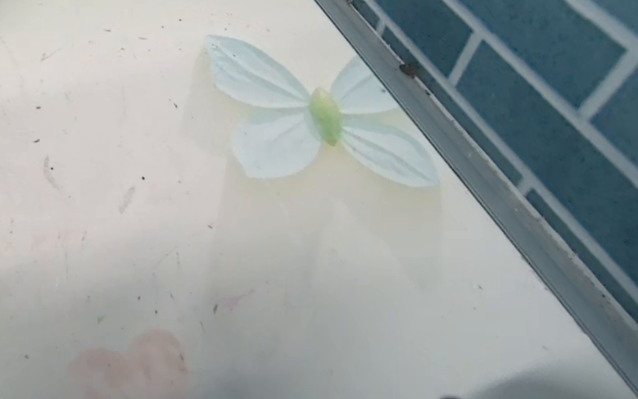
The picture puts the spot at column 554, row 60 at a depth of 29.3 cm.
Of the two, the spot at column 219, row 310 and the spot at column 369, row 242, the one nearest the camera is the spot at column 219, row 310.
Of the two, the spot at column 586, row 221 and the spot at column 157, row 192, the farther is the spot at column 586, row 221.
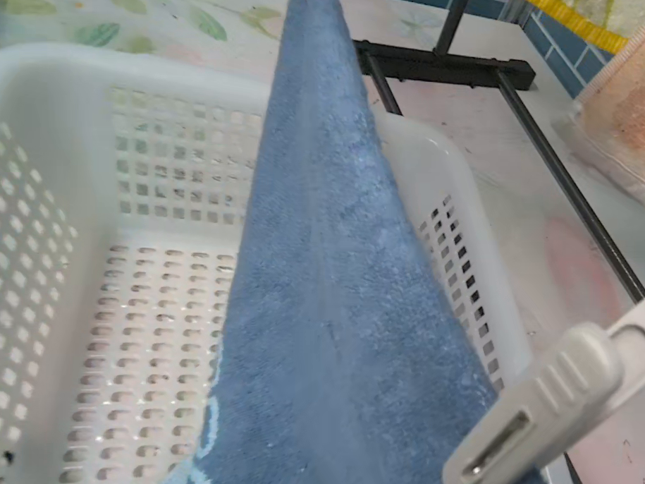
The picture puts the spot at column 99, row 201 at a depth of 33.7 cm.
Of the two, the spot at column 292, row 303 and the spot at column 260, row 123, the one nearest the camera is the spot at column 292, row 303.
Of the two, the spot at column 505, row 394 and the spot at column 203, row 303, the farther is the spot at column 203, row 303.
